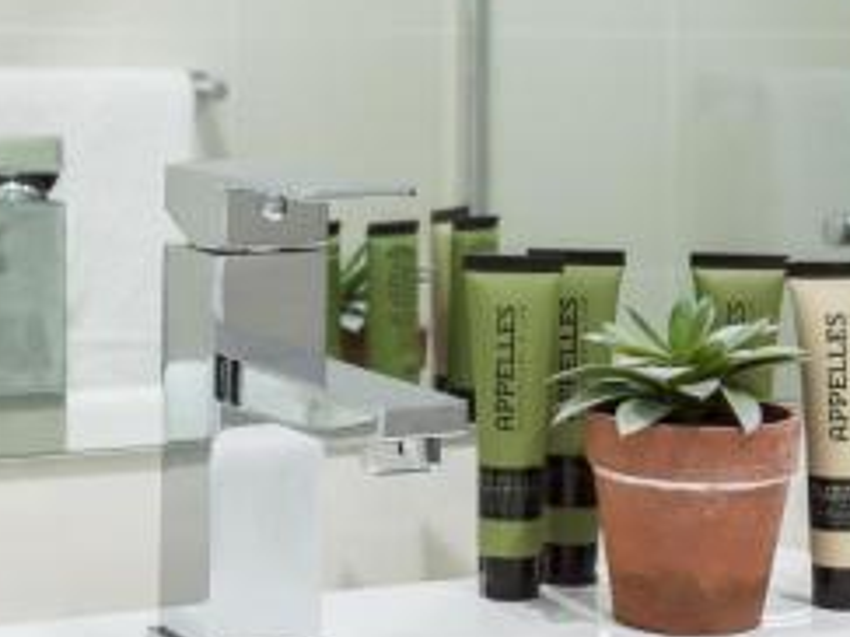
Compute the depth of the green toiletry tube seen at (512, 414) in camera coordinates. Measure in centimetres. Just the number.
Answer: 109.7
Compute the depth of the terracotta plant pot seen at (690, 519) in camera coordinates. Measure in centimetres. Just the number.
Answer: 105.7
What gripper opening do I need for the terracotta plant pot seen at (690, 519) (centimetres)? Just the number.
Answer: 6.6
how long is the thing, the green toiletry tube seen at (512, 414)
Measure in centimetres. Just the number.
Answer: 11.2
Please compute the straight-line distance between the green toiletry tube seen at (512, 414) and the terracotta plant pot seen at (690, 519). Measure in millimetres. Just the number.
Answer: 73
